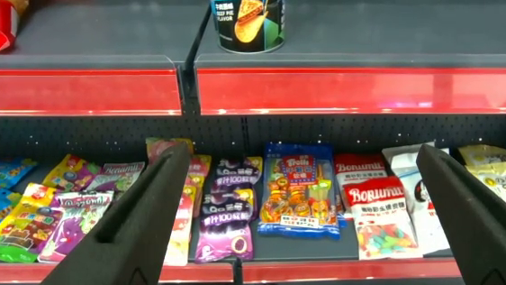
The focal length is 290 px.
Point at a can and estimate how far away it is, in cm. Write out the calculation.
Location: (248, 18)
Edges: (215, 26), (284, 26)
Apparent size = 284 − 215 = 69 px
Physical size ≈ 6.1 cm
Distance = focal length × physical size ÷ apparent size = 290 × 6.1 ÷ 69 = 25.6 cm
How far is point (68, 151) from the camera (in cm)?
72.5
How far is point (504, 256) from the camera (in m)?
0.081
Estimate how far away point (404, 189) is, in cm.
62.2
